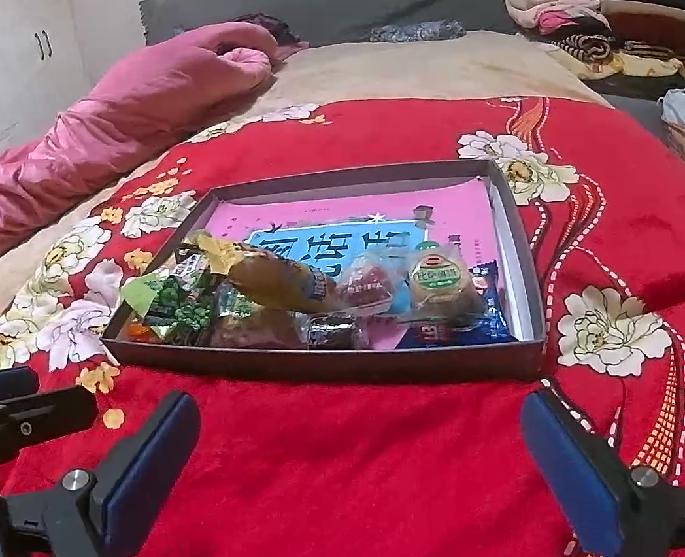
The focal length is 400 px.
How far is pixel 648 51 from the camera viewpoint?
1.06 m

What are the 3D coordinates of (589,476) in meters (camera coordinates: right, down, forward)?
(0.052, 0.043, 0.066)

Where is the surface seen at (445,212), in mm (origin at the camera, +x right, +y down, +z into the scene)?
(90, -58, 342)

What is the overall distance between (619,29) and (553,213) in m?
1.54

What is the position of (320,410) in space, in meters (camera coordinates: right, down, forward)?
(-0.013, 0.073, 0.214)

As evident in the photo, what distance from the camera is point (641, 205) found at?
27.6cm

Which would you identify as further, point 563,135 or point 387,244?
point 563,135

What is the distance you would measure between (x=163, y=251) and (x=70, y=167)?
1.700 feet

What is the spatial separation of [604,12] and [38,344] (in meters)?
1.93

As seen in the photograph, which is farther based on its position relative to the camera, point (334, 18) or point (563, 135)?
point (334, 18)

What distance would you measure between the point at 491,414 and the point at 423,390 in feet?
0.13

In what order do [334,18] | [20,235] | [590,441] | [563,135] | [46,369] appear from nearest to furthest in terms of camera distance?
[590,441], [46,369], [563,135], [20,235], [334,18]

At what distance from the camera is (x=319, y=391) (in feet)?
0.73

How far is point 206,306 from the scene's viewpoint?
0.25 meters

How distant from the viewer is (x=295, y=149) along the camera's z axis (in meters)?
0.54

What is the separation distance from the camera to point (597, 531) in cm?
5.8

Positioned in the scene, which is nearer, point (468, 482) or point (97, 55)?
point (468, 482)

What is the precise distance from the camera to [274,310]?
9.68 inches

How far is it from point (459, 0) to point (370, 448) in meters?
2.08

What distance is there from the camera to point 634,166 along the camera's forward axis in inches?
13.44

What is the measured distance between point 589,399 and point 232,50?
1383mm

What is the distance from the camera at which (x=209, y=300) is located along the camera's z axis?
25.4cm

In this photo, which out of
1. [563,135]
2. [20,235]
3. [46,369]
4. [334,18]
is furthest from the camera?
[334,18]
